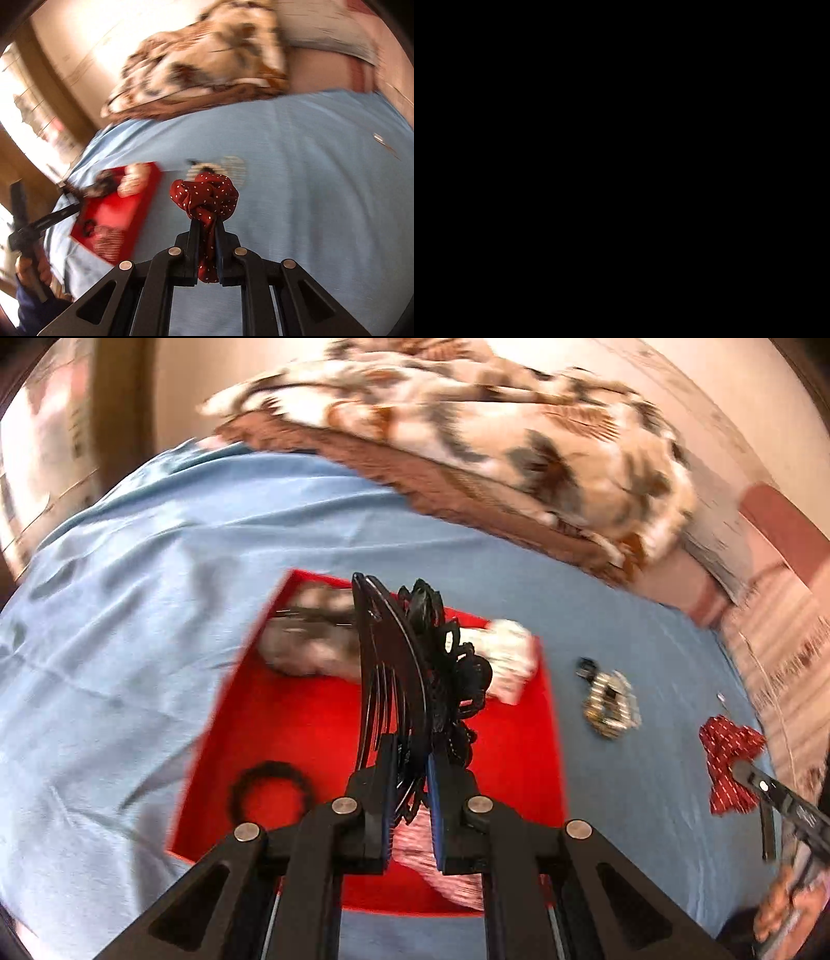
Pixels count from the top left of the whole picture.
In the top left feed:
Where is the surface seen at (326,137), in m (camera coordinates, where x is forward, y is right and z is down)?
(0.245, 0.251, -0.084)

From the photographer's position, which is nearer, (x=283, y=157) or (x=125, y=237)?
(x=125, y=237)

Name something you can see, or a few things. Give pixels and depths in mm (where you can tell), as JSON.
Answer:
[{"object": "dark red white-dotted scrunchie", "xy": [207, 194], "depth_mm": 115}, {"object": "small thin metal pin", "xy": [383, 142]}, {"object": "tray", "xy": [116, 204], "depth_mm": 344}]

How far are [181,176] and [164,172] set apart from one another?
0.052 m

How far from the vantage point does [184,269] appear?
0.218ft

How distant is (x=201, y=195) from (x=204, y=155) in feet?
0.789

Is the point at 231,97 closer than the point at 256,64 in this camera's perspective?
No

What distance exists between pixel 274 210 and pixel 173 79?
1.472 feet

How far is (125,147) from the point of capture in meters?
0.528

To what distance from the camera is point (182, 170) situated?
0.341 metres

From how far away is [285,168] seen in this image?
0.249 m

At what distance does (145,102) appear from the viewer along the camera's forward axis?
513 mm

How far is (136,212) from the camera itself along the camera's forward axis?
271 mm

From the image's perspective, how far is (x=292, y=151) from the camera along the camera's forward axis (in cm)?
26.3

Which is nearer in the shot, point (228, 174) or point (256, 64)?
point (228, 174)

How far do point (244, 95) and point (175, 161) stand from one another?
0.293m

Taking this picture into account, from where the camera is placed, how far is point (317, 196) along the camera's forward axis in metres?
0.196

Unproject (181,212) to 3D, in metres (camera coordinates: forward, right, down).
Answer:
(0.274, -0.040, 0.060)
